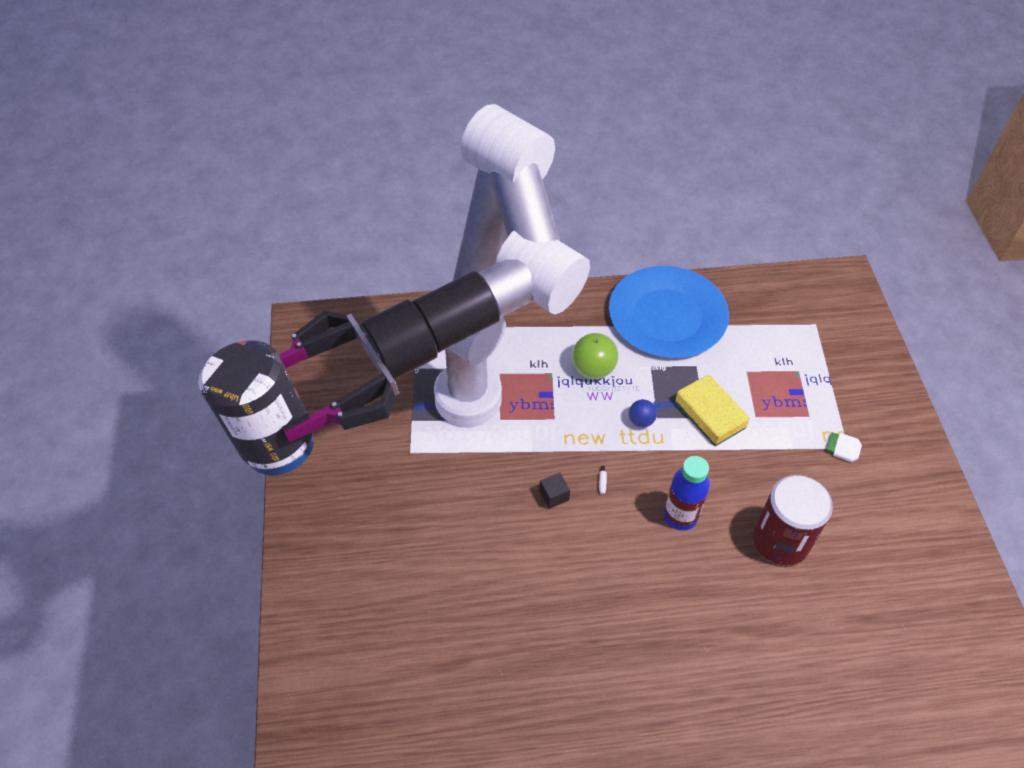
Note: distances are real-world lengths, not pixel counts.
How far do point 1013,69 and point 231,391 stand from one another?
2.73m

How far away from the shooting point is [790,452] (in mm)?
1329

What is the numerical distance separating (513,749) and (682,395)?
52.8 centimetres

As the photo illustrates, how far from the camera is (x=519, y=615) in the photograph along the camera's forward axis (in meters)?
1.19

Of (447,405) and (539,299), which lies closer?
(539,299)

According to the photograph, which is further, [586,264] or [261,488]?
[261,488]

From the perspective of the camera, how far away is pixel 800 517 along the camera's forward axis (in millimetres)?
1147

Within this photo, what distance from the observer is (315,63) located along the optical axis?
2.81m

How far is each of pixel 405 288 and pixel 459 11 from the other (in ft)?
3.71

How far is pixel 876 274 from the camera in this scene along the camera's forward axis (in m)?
2.34

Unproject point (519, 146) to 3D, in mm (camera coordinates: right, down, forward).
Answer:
(8, -255, 1036)

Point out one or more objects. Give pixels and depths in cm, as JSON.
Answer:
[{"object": "can", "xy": [792, 520], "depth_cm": 114.5}, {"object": "bottle", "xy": [687, 494], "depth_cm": 118.6}]

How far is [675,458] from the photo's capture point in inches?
52.03

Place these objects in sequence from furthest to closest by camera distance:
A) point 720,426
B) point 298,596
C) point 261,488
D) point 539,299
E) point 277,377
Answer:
1. point 261,488
2. point 720,426
3. point 298,596
4. point 539,299
5. point 277,377

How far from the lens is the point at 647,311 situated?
146.7cm

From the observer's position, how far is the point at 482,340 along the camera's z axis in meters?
1.21

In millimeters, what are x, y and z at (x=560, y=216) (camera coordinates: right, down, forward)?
(123, -426, 2450)

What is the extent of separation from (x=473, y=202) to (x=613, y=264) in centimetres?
128.2
